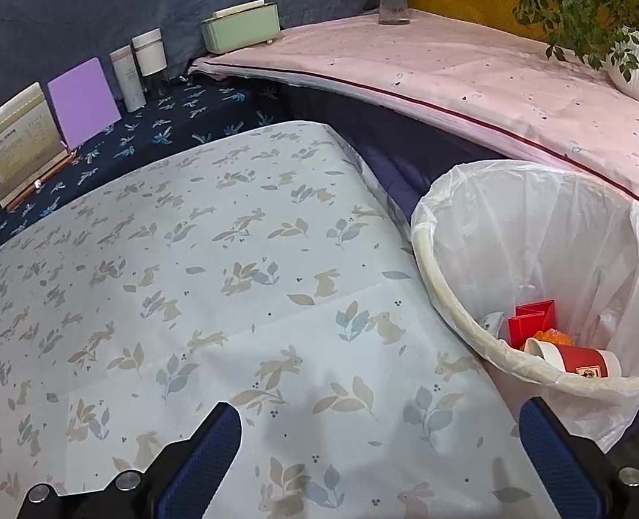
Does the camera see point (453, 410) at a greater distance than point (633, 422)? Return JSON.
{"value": false}
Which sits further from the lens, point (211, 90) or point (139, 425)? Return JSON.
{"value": "point (211, 90)"}
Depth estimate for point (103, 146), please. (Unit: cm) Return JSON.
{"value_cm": 70.1}
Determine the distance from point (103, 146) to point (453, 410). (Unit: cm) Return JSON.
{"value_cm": 84.8}
